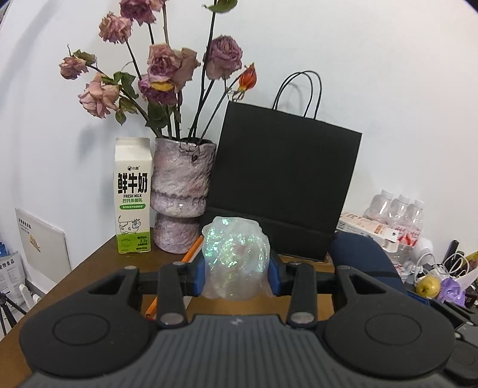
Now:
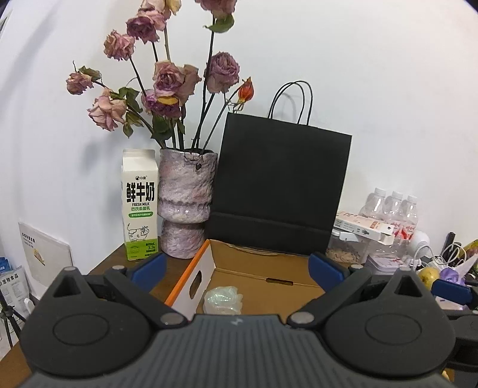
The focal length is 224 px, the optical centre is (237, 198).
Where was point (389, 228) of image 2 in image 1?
[394, 234]
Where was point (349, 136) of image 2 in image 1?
[359, 134]
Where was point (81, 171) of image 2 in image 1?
[76, 157]
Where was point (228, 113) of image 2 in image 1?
[229, 102]
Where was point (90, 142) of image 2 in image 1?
[87, 128]
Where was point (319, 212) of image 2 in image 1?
[322, 213]
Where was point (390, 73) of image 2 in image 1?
[405, 70]
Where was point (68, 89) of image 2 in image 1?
[62, 73]
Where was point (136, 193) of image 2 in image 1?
[128, 184]
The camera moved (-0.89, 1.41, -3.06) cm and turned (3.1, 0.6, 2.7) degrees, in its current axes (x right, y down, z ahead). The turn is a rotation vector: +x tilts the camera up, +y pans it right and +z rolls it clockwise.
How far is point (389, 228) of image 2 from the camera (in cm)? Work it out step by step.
In image 1: (394, 234)
Lens distortion: too large to triangulate
Estimated depth ≈ 41.6 cm
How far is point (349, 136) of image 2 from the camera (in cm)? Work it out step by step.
In image 1: (359, 134)
Lens distortion: too large to triangulate
Estimated depth ≈ 38.7 cm
